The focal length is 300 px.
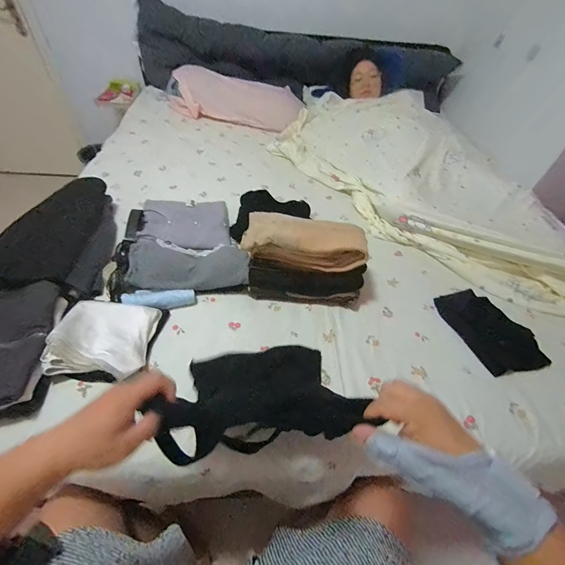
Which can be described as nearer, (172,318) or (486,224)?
(172,318)

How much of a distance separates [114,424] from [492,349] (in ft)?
2.58

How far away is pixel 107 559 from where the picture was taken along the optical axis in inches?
18.20

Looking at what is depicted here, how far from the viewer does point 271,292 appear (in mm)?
776

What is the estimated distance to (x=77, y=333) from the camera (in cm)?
58.9

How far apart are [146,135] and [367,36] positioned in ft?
4.56

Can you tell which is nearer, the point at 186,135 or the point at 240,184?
the point at 240,184

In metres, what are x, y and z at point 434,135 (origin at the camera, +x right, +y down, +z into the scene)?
(0.651, -0.629, 1.274)

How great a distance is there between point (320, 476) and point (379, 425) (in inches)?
11.59

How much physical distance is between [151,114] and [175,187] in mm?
690

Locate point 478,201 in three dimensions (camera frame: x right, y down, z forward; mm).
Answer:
(678, -281, 1026)

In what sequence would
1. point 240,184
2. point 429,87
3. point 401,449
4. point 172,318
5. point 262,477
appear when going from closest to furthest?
point 401,449, point 262,477, point 172,318, point 240,184, point 429,87

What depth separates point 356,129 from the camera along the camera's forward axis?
4.342ft

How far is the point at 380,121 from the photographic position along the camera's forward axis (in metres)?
1.29

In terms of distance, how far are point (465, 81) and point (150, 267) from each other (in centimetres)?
194.2

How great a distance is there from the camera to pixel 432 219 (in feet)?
3.01

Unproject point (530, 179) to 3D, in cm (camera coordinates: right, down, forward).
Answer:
(105.0, -43.5, 125.8)

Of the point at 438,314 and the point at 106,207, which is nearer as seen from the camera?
the point at 438,314

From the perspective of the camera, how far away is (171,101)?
154.0 cm

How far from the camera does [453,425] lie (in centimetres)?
28.3

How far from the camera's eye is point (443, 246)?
36.18 inches

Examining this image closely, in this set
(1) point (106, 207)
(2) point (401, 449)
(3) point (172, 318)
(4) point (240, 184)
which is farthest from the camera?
(4) point (240, 184)

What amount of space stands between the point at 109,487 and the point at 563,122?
1796mm
